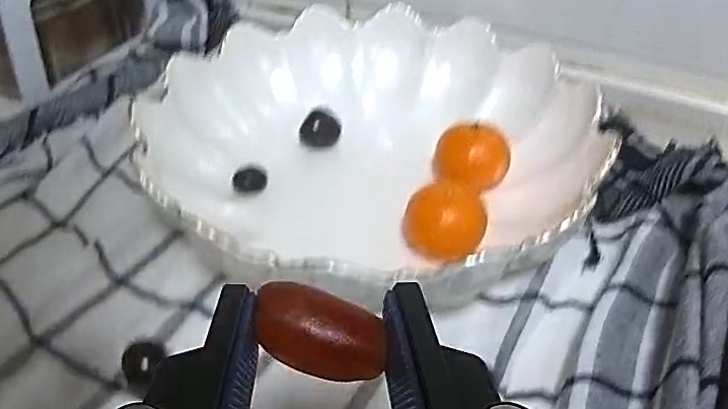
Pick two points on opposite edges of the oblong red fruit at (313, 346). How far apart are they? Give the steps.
True span ≈ 1.6 cm
Edges: (303, 374), (334, 295)
Span in the image = √((334 - 303)² + (374 - 295)²) = 85 px
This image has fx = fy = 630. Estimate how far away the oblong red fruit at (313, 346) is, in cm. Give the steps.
Distance = focal length × true span / span in the image = 630 × 1.6 / 85 = 11.9 cm
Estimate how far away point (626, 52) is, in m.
0.422
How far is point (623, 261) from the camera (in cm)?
30.8
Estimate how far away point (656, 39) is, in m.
0.405
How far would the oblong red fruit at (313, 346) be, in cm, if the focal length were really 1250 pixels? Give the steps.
Distance = focal length × true span / span in the image = 1250 × 1.6 / 85 = 23.5 cm
